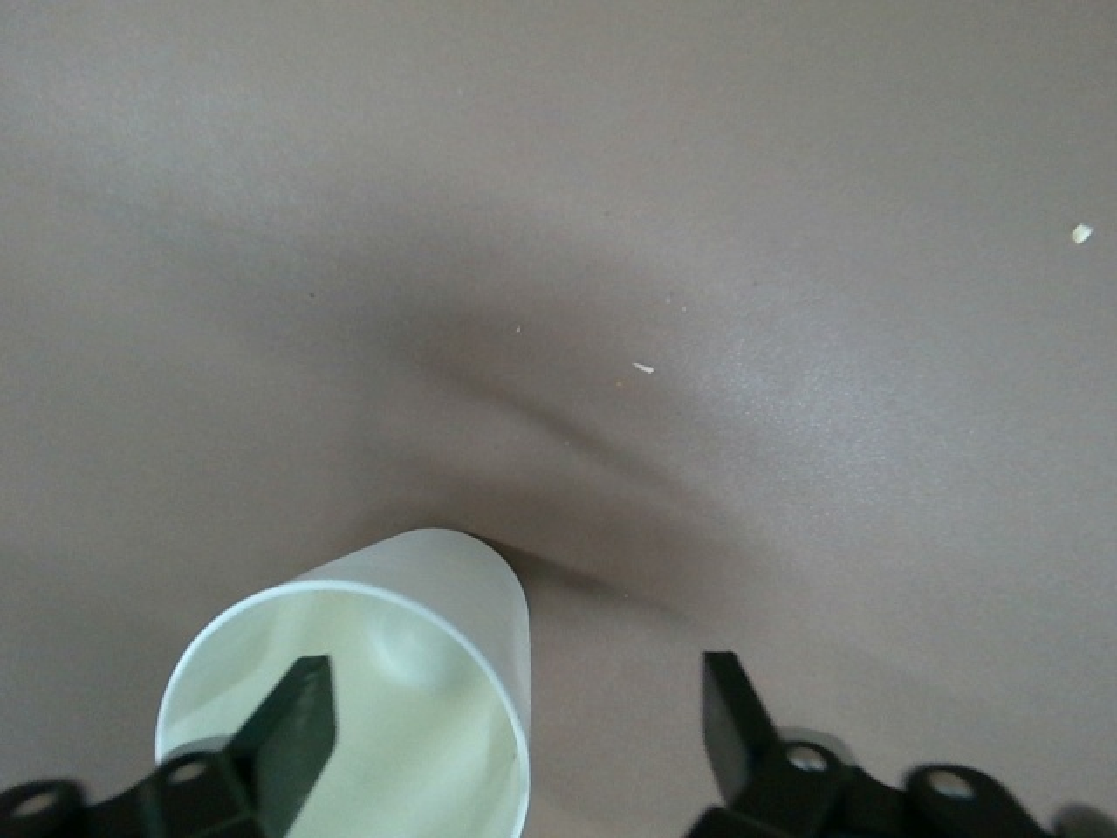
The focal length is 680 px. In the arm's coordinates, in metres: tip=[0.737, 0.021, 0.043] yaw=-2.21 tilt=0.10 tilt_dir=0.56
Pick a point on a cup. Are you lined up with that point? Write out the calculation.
Cup: at (411, 734)
Spot straight below the gripper: (518, 667)
Gap right in the picture ≈ -0.036 m
Gap up in the picture ≈ -0.033 m
Picture right, in the arm's axes = (cos(yaw), sin(yaw)) = (cos(-2.21), sin(-2.21)) = (-0.597, -0.803)
Picture up, in the arm's axes = (-sin(yaw), cos(yaw)) = (0.803, -0.597)
Move = gap right × picture right + gap up × picture up = -0.036 × (-0.597, -0.803) + (-0.033) × (0.803, -0.597) = (-0.005, 0.049) m
New position = tip + move = (0.737, 0.021) + (-0.005, 0.049) = (0.732, 0.070) m
Distance to move = √((-0.005)² + 0.049²) = 0.049 m
Lined up (within 0.02 m)? 0.049 ≥ 0.02, so no
